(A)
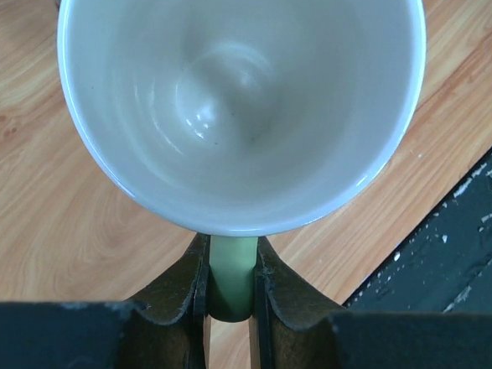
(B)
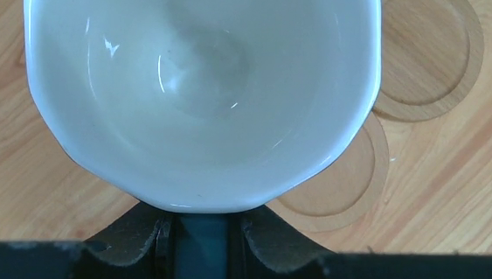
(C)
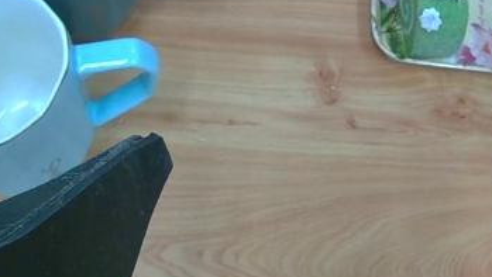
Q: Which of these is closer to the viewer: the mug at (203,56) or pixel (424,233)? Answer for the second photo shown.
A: the mug at (203,56)
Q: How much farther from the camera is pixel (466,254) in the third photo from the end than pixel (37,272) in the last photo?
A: 0.206 meters
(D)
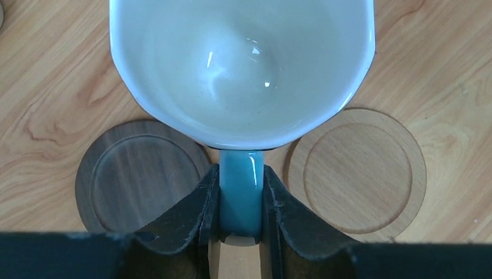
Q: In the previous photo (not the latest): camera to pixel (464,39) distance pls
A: about 0.406 meters
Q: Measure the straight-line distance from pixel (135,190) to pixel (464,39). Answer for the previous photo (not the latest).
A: about 0.328 meters
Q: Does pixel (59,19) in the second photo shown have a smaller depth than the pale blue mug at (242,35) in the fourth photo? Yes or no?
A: yes
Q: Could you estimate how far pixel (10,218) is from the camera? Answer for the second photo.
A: about 0.215 meters
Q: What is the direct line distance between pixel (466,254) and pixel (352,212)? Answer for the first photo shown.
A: about 0.105 meters
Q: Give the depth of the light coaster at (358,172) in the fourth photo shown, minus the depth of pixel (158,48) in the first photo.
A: 0.106 meters
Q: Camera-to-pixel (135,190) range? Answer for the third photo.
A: about 0.141 meters
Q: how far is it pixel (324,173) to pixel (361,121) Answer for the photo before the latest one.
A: about 0.043 meters
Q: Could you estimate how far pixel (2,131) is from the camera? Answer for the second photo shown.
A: about 0.211 meters
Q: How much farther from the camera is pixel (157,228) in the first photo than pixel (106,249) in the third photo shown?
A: 0.144 meters
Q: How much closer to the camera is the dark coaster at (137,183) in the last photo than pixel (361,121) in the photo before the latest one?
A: 0.176 meters
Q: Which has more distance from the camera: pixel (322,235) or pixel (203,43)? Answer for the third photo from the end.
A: pixel (322,235)
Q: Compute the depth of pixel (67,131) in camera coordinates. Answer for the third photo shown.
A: about 0.305 meters
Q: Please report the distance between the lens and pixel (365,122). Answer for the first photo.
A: about 0.092 meters
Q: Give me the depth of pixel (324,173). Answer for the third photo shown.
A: about 0.376 meters
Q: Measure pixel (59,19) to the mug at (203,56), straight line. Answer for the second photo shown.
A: about 0.040 meters
